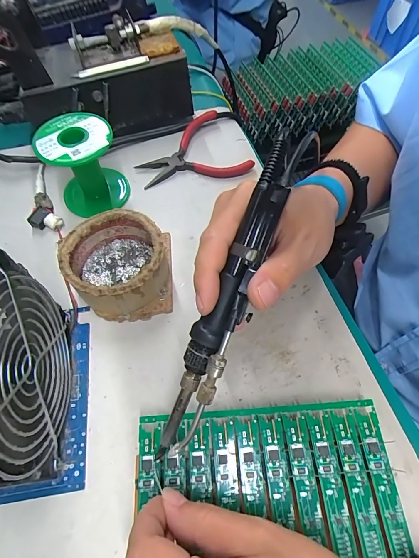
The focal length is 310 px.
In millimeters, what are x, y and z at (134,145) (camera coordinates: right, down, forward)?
(-90, -162, 379)

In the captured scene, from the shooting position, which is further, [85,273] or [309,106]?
[309,106]

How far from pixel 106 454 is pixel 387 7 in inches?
96.34

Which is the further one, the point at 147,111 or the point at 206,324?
the point at 147,111

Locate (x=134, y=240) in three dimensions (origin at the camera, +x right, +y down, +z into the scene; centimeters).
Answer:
(-7.4, -3.8, 30.8)

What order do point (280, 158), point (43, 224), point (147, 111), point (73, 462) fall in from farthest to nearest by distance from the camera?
point (147, 111)
point (43, 224)
point (73, 462)
point (280, 158)

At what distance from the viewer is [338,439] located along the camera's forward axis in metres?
0.215

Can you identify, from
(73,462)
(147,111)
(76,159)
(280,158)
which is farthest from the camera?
(147,111)

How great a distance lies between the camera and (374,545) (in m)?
0.189

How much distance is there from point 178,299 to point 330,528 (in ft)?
0.630

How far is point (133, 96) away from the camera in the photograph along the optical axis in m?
0.346

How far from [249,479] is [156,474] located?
6.1 centimetres

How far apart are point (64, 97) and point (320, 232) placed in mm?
296

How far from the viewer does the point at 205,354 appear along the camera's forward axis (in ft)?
0.633

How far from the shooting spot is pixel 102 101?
0.337m

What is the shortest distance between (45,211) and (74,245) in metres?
0.084

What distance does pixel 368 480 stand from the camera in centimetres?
20.3

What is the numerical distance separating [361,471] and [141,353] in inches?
7.01

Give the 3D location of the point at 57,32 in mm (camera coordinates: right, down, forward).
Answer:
(-187, -304, 386)

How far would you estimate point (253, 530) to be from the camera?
0.153m

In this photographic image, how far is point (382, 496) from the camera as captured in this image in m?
0.200

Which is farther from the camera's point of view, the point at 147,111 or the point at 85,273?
the point at 147,111

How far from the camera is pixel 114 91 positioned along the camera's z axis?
33.7cm
